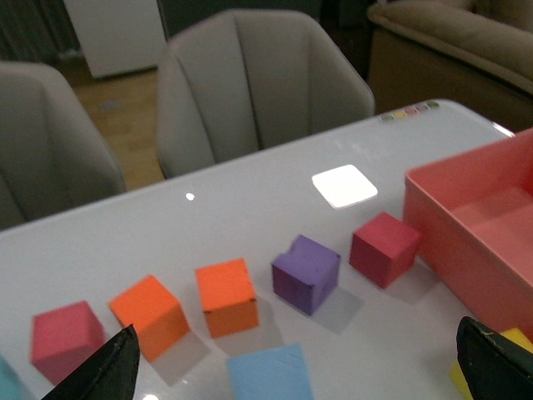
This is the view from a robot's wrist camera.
1. If you scanned the image starting at its right edge, which would you reach last, the purple cube at <306, 270> or the pink cube at <68, 332>?
The pink cube.
2. If this photo were flipped top to bottom, would the pink cube at <68, 332> appear to the left or right of the purple cube at <306, 270>?
Left.
